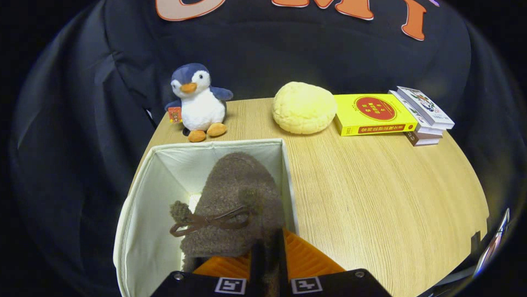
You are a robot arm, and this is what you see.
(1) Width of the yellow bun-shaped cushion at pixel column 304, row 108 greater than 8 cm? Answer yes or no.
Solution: yes
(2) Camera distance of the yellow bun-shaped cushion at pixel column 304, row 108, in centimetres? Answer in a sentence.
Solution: From the lens, the yellow bun-shaped cushion at pixel column 304, row 108 is about 39.5 cm away.
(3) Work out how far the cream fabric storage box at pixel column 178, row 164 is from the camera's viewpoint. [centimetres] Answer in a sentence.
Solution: The cream fabric storage box at pixel column 178, row 164 lies at roughly 25.6 cm from the camera.
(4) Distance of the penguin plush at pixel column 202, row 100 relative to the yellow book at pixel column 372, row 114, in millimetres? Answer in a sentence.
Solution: distance from the yellow book at pixel column 372, row 114 to the penguin plush at pixel column 202, row 100 is roughly 476 mm
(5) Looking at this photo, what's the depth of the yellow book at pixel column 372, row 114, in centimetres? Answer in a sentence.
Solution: The depth of the yellow book at pixel column 372, row 114 is 45.6 cm.
